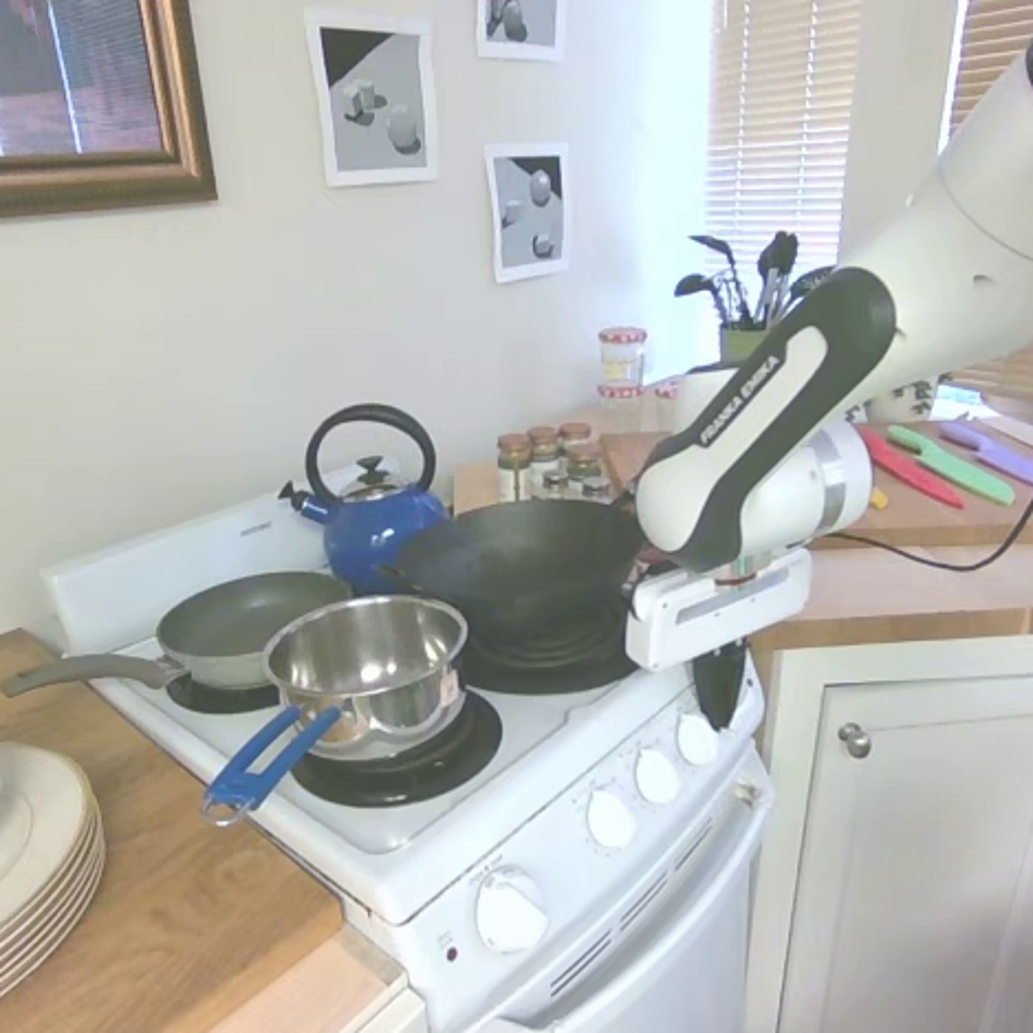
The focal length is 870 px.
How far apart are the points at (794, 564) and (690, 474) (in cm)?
26.5
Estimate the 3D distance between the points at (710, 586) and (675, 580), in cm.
3.4
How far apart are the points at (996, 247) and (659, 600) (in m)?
0.37
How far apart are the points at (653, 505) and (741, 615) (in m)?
0.22
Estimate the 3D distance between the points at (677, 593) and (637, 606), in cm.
3.5
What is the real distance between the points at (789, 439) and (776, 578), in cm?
30.4
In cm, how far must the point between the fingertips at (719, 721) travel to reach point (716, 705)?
3.3
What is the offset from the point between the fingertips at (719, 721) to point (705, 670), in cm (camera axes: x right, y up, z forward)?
-2.3, 5.4, -3.5
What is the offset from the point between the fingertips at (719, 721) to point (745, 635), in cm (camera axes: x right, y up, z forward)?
1.5, 8.7, -3.1
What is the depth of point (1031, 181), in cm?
40.3
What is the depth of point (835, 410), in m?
0.51
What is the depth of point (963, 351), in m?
0.47
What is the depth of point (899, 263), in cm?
46.4
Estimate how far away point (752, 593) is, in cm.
78.4
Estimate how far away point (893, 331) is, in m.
0.46
